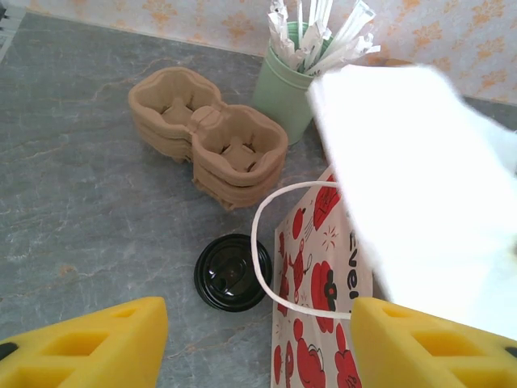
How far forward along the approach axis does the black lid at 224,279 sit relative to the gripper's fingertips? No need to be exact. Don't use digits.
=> Twenty-three centimetres.
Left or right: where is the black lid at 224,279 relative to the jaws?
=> Left.
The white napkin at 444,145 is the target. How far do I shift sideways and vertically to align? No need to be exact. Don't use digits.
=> Ten centimetres right; two centimetres up.
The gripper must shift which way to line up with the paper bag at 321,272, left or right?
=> Right.
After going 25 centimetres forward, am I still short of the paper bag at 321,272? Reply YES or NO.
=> NO.
